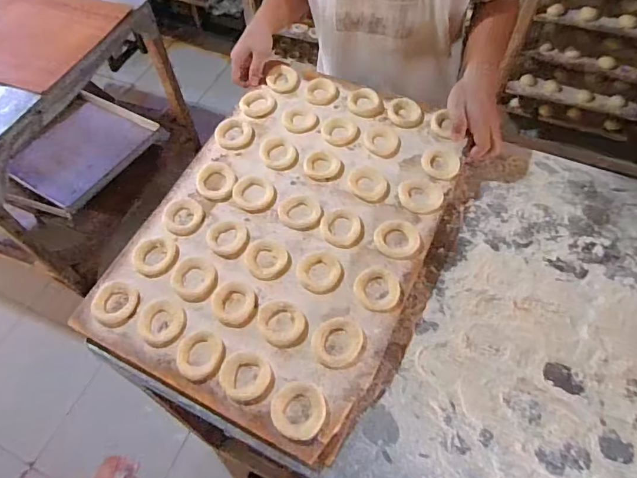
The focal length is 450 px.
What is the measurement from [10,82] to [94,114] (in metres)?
0.744

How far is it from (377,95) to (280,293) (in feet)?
1.350

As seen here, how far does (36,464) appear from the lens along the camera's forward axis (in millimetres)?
1494

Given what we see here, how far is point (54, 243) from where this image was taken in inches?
65.46

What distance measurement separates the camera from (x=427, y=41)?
0.845m

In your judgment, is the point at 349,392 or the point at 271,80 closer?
the point at 349,392

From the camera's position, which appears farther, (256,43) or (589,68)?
(589,68)

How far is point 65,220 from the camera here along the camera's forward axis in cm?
169.3

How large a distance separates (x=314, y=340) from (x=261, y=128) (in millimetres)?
397

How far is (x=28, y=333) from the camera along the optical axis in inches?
66.23

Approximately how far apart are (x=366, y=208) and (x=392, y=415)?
0.301m

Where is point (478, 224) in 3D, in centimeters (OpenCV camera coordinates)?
(25.8, -2.4, 73.9)

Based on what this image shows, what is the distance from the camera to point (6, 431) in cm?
153.4

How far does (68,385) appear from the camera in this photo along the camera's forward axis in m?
1.587

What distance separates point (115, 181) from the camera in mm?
1756

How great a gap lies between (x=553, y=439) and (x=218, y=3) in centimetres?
199.1

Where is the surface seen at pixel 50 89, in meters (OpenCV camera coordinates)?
(-0.766, -0.428, 1.250)

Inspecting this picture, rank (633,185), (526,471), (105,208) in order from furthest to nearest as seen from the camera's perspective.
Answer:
(105,208), (633,185), (526,471)

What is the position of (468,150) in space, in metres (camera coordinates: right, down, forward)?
(0.249, -0.148, 0.755)

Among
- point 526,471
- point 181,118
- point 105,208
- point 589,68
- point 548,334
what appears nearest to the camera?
point 526,471

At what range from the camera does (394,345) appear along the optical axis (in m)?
0.630

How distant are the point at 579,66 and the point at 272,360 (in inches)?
58.99

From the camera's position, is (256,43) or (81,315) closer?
(81,315)
